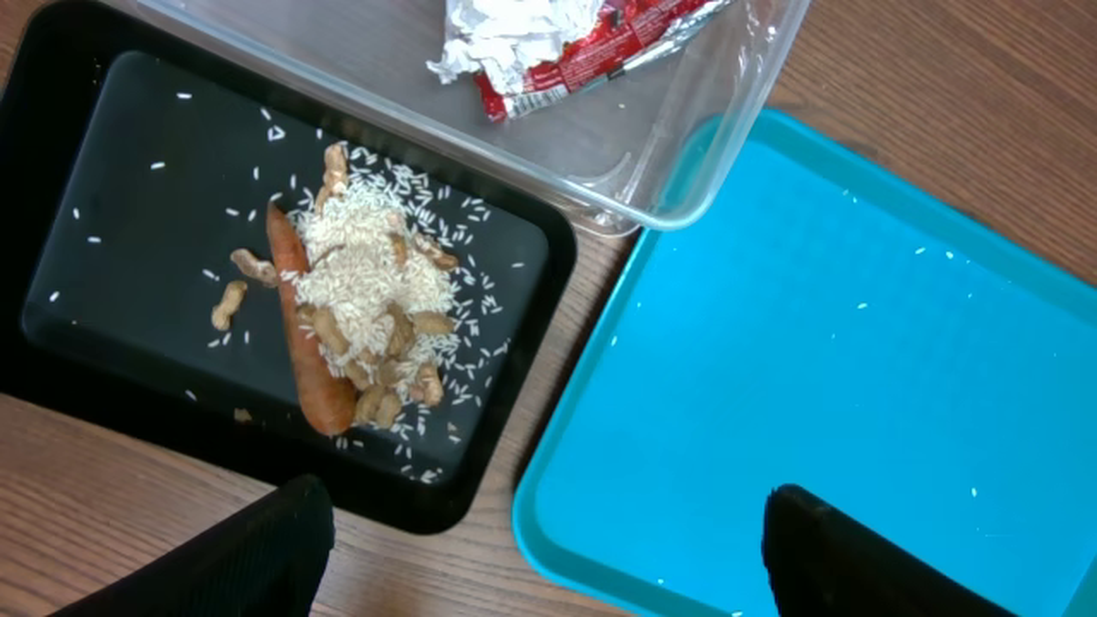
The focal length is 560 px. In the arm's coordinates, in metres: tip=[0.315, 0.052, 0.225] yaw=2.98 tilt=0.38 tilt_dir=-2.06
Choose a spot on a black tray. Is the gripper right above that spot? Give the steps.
Black tray: pixel (112, 379)
Spot straight below the gripper: (498, 329)
Gap right in the image ≈ -0.212 m
Gap up in the image ≈ -0.026 m
Image right, in the arm's axes = (cos(yaw), sin(yaw)) = (cos(2.98), sin(2.98)) = (-0.987, 0.161)
Image up, in the arm's axes = (-sin(yaw), cos(yaw)) = (-0.161, -0.987)
Move = gap right × image right + gap up × image up = -0.212 × (-0.987, 0.161) + (-0.026) × (-0.161, -0.987) = (0.213, -0.008) m
Target = tip + move = (0.315, 0.052) + (0.213, -0.008) = (0.528, 0.044) m
Length of the move = √(0.213² + (-0.008)²) = 0.213 m
Lined up (within 0.02 m)? 0.213 ≥ 0.02, so no
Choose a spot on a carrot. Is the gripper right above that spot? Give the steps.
Carrot: pixel (326, 393)
Spot straight below the gripper: (498, 329)
Gap right in the image ≈ -0.091 m
Gap up in the image ≈ -0.030 m
Image right, in the arm's axes = (cos(yaw), sin(yaw)) = (cos(2.98), sin(2.98)) = (-0.987, 0.161)
Image up, in the arm's axes = (-sin(yaw), cos(yaw)) = (-0.161, -0.987)
Move = gap right × image right + gap up × image up = -0.091 × (-0.987, 0.161) + (-0.030) × (-0.161, -0.987) = (0.095, 0.015) m
Target = tip + move = (0.315, 0.052) + (0.095, 0.015) = (0.410, 0.067) m
Length of the move = √(0.095² + 0.015²) = 0.096 m
Lined up (within 0.02 m)? 0.096 ≥ 0.02, so no
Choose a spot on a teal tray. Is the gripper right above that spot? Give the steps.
Teal tray: pixel (844, 350)
Spot straight below the gripper: (498, 329)
Gap right in the image ≈ 0.215 m
Gap up in the image ≈ -0.016 m
Image right, in the arm's axes = (cos(yaw), sin(yaw)) = (cos(2.98), sin(2.98)) = (-0.987, 0.161)
Image up, in the arm's axes = (-sin(yaw), cos(yaw)) = (-0.161, -0.987)
Move = gap right × image right + gap up × image up = 0.215 × (-0.987, 0.161) + (-0.016) × (-0.161, -0.987) = (-0.210, 0.050) m
Target = tip + move = (0.315, 0.052) + (-0.210, 0.050) = (0.105, 0.102) m
Length of the move = √((-0.210)² + 0.050²) = 0.216 m
Lined up (within 0.02 m)? 0.216 ≥ 0.02, so no
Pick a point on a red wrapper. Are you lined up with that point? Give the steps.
Red wrapper: pixel (554, 79)
Spot straight below the gripper: (498, 329)
Gap right in the image ≈ 0.027 m
Gap up in the image ≈ 0.132 m
Image right, in the arm's axes = (cos(yaw), sin(yaw)) = (cos(2.98), sin(2.98)) = (-0.987, 0.161)
Image up, in the arm's axes = (-sin(yaw), cos(yaw)) = (-0.161, -0.987)
Move = gap right × image right + gap up × image up = 0.027 × (-0.987, 0.161) + 0.132 × (-0.161, -0.987) = (-0.048, -0.126) m
Target = tip + move = (0.315, 0.052) + (-0.048, -0.126) = (0.267, -0.074) m
Length of the move = √((-0.048)² + (-0.126)²) = 0.135 m
Lined up (within 0.02 m)? 0.135 ≥ 0.02, so no
